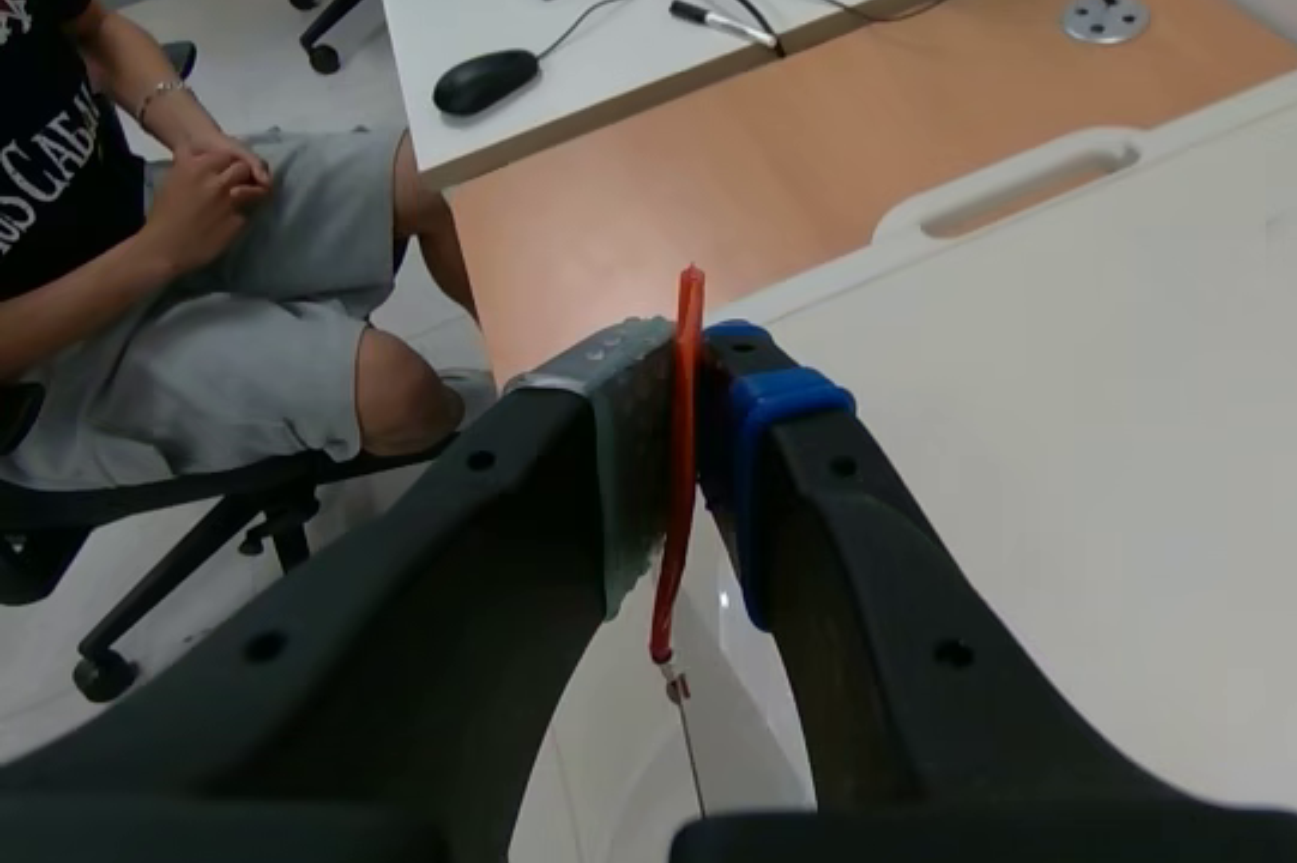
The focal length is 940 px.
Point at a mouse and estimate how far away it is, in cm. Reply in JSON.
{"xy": [471, 87], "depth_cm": 87.2}
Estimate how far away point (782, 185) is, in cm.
75.9
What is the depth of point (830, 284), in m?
0.388
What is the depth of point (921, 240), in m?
0.397
